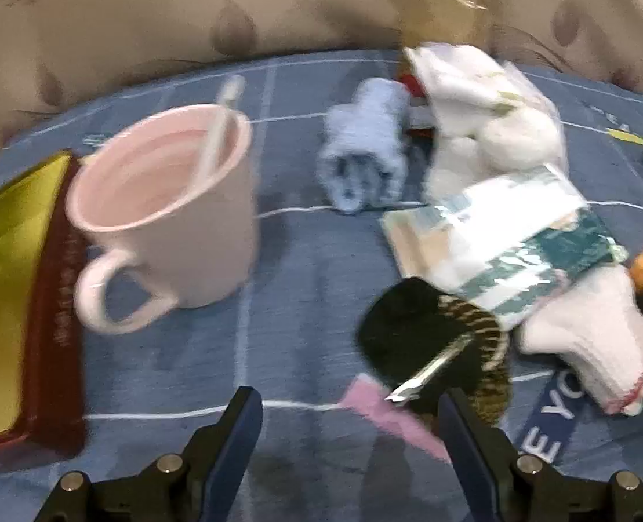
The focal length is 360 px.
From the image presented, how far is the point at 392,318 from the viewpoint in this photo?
0.155 meters

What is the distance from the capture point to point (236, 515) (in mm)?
120

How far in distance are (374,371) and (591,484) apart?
11.1 centimetres

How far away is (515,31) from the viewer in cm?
36.3

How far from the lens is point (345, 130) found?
0.195m

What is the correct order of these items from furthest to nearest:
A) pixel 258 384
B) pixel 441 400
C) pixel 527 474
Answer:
pixel 258 384 > pixel 441 400 > pixel 527 474

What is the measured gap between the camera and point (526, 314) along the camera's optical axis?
0.490ft

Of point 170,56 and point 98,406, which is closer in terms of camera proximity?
point 98,406

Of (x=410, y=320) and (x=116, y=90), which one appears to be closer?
(x=410, y=320)

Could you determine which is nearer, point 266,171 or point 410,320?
point 410,320

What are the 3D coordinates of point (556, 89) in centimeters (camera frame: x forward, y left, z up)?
(34.8, -29.6, 23.3)

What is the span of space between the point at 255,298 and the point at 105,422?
11.0 centimetres

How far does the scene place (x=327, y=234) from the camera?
213mm

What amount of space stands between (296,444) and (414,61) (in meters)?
0.236

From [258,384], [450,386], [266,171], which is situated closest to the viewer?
[450,386]

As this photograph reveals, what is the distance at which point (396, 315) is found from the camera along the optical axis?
0.155 metres

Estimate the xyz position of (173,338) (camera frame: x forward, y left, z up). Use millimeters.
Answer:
(178, 81, -40)

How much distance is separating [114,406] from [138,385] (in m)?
0.020

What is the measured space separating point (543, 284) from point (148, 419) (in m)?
0.207

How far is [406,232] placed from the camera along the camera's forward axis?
0.608 ft

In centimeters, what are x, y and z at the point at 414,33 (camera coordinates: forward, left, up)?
(24.9, -7.3, 19.5)

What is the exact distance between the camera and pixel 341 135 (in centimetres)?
19.2

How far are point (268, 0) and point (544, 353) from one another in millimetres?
428
